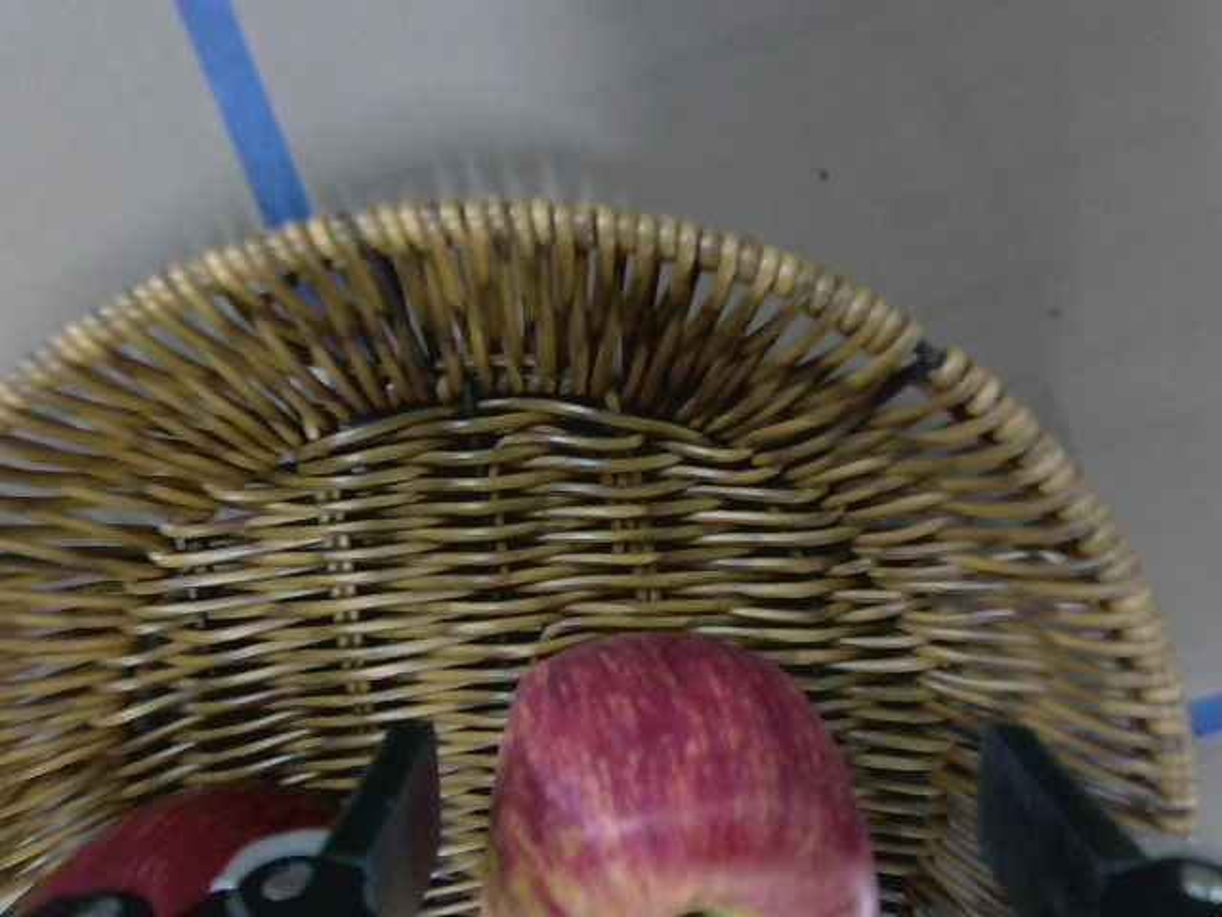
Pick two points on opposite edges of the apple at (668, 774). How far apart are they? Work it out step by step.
Real size ≈ 5.9 cm
Endpoints: (497, 774), (848, 774)
Size in the image = 848 - 497 = 351 px
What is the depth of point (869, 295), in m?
0.141
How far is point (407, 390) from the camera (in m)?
0.181
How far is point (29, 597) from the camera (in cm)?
17.6
